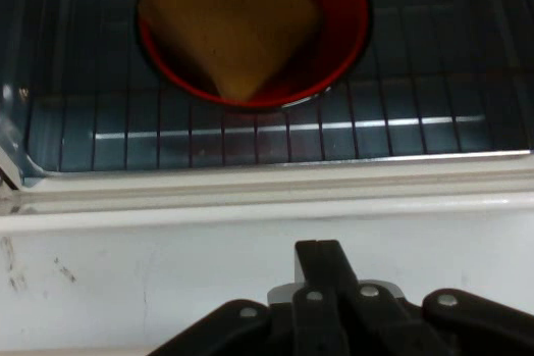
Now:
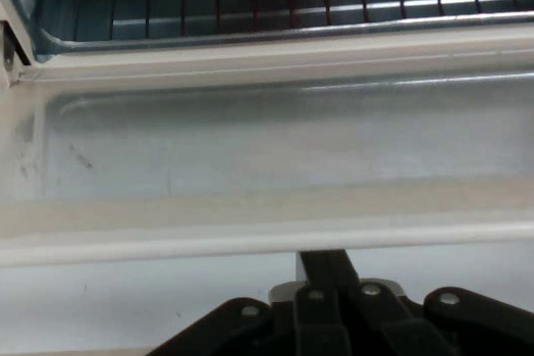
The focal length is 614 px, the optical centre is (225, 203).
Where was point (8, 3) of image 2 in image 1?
out of view
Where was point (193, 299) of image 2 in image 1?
out of view
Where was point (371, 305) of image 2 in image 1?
on the gripper
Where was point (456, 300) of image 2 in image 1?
on the gripper
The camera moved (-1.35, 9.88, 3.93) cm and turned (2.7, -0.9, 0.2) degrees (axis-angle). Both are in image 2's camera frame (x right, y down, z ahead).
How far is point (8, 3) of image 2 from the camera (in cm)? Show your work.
Match in image 1: out of view, so can't triangulate
Estimated depth ≈ 34.5 cm
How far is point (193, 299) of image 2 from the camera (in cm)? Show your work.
Match in image 1: out of view, so can't triangulate
Estimated depth ≈ 37.4 cm
